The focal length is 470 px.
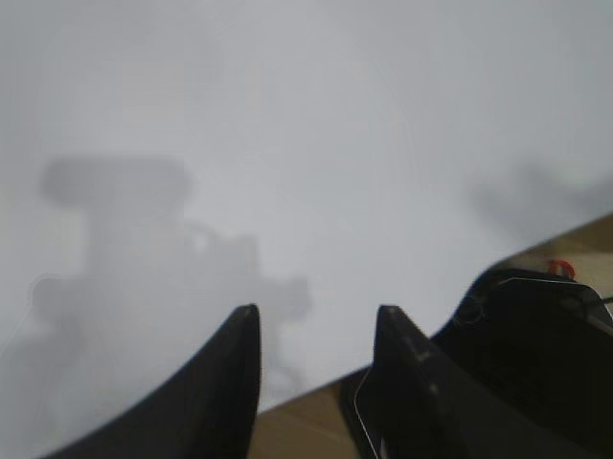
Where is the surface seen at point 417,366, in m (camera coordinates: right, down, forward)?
(0.020, 0.028, 0.087)

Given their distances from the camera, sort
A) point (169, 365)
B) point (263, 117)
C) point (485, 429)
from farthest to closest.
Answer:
point (263, 117), point (169, 365), point (485, 429)

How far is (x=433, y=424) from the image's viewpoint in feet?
0.237

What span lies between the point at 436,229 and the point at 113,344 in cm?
19.6

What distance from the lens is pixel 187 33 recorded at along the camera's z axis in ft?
0.987

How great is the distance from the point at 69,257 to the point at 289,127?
150mm

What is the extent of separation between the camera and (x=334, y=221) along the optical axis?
27.9cm

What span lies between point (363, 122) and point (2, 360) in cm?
24.9

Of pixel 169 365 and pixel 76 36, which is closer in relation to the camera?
pixel 169 365

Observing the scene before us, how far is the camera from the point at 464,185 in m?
0.282

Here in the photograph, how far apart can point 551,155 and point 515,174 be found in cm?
2.5

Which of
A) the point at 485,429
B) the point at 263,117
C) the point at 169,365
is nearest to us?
the point at 485,429

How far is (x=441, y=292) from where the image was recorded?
27.1 centimetres

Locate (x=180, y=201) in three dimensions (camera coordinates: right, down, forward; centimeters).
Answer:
(-7.5, -0.7, 28.2)

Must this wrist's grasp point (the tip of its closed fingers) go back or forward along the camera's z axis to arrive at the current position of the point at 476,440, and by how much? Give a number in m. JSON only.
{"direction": "back", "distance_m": 0.055}

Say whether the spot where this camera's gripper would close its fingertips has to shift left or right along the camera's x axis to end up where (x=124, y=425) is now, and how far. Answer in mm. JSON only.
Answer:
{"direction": "left", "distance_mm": 29}

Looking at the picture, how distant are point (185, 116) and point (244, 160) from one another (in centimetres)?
4.7

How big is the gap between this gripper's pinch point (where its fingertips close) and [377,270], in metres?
0.158

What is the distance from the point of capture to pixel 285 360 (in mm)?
265

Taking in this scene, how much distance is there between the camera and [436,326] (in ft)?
0.881

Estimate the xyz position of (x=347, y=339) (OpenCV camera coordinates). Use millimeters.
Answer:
(23, 72, 267)

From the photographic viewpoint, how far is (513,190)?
0.281m

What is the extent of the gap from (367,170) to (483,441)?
0.227 m

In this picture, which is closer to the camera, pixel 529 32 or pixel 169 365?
pixel 169 365

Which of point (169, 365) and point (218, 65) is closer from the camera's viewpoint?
point (169, 365)

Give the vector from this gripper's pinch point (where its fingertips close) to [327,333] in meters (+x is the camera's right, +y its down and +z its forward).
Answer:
(0.009, 0.033, 0.148)

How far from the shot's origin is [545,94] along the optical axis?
29.1 cm
